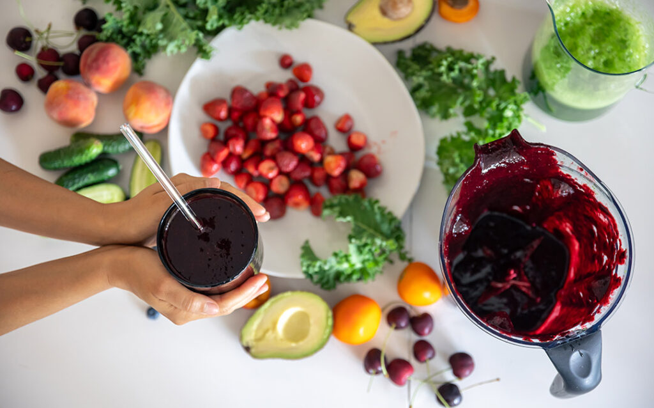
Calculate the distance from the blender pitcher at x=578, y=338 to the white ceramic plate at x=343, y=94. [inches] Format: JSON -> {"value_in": 14.4}
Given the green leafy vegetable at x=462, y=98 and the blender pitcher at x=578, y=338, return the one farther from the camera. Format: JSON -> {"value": "green leafy vegetable"}
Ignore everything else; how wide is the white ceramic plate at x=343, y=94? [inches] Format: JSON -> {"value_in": 10.5}
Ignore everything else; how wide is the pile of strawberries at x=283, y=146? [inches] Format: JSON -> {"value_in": 7.8}
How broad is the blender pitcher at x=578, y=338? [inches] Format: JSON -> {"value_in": 5.2}
